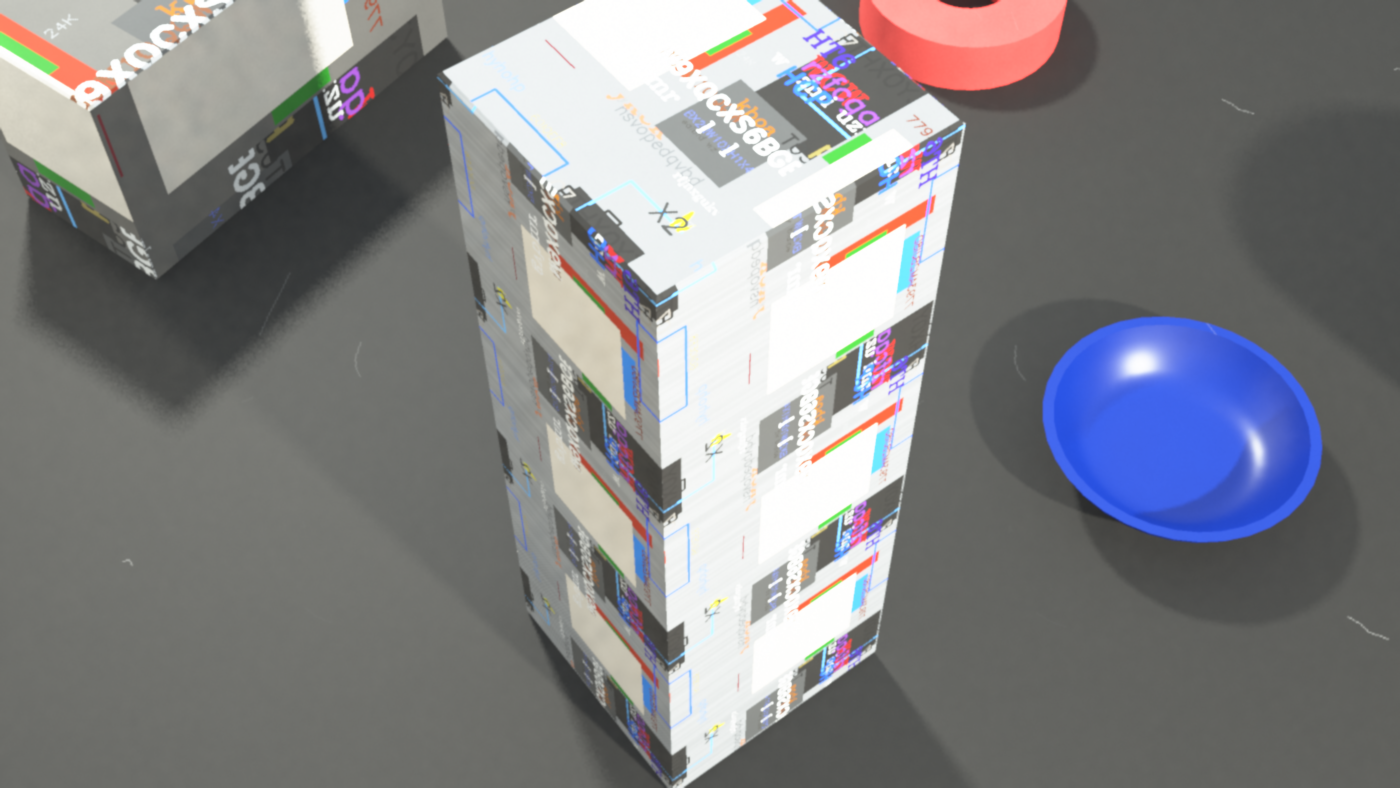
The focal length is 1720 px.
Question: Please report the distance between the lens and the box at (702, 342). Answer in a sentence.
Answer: It's 29.2 cm away.

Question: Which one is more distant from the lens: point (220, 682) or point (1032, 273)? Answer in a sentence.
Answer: The farther one is point (1032, 273).

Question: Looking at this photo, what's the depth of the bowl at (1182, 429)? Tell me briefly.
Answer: Somewhere near 49.4 cm.

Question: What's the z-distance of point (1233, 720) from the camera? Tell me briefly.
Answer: Close to 44.5 cm.

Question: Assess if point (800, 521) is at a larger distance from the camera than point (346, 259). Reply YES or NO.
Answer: NO

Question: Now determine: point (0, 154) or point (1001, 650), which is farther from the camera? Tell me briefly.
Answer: Probably point (0, 154).

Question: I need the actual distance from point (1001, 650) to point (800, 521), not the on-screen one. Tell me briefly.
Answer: Straight line: 11.3 cm.

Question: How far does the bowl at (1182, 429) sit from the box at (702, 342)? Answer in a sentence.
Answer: That's roughly 24.5 cm.

